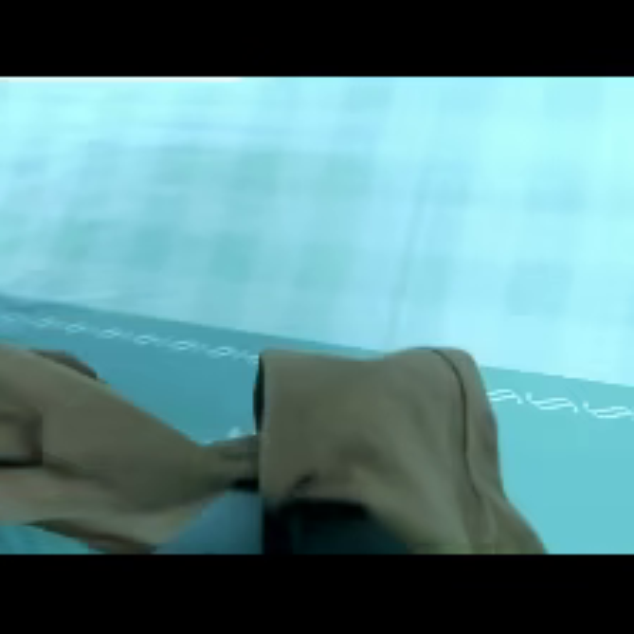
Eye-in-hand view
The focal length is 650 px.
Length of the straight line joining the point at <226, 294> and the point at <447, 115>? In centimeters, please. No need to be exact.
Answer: 22 cm
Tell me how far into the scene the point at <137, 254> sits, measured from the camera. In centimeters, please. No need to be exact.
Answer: 55 cm
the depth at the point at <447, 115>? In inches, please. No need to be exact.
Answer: 21 in
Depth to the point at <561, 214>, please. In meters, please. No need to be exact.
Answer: 0.48 m
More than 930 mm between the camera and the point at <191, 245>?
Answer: No
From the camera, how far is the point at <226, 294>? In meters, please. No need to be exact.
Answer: 0.52 m
